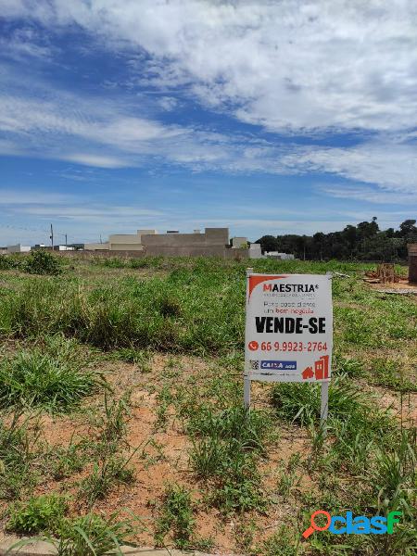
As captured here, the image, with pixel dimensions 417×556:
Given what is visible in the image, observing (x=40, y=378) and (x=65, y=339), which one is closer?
(x=40, y=378)

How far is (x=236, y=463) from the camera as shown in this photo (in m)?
2.87

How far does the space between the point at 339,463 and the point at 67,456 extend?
1.88m

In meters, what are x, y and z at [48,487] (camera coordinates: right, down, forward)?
(-1.01, 1.32, 2.75)

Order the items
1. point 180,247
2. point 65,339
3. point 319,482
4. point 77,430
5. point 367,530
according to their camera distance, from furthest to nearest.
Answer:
point 180,247 → point 65,339 → point 77,430 → point 319,482 → point 367,530

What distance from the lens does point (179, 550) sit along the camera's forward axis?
2.29 m

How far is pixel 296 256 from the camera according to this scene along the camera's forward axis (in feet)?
226

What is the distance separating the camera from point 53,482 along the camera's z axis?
281 centimetres

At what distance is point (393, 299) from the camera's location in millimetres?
10633

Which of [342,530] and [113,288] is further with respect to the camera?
[113,288]

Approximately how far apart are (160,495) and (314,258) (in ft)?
190

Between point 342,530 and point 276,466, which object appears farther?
point 276,466

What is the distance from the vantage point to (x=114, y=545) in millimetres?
2234

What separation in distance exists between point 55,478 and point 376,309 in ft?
24.0

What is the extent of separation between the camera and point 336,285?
12.2m

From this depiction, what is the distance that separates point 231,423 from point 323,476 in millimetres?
745

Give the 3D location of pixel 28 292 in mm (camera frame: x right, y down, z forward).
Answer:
(-2567, 205, 6223)

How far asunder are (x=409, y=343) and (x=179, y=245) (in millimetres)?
42881

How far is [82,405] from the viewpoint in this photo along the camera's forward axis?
3869 millimetres

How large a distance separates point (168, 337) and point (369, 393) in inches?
97.9

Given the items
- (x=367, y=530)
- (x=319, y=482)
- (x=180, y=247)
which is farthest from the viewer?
(x=180, y=247)

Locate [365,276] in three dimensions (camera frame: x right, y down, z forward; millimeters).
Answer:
(6762, -60, 18812)

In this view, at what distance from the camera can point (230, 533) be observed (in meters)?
2.44
